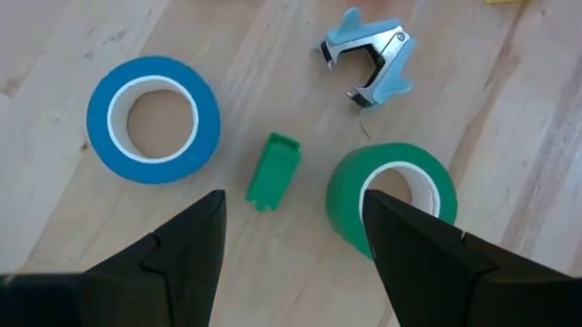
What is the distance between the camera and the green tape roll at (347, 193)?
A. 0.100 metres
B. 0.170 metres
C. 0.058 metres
B

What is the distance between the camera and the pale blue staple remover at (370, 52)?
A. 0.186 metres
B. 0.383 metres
A

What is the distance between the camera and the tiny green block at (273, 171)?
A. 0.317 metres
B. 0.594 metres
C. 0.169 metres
C

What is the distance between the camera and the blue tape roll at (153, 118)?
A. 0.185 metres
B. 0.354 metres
A

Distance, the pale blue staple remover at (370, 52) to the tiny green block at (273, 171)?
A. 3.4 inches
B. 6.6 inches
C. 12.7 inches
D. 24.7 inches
A

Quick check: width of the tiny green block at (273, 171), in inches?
0.7 inches.

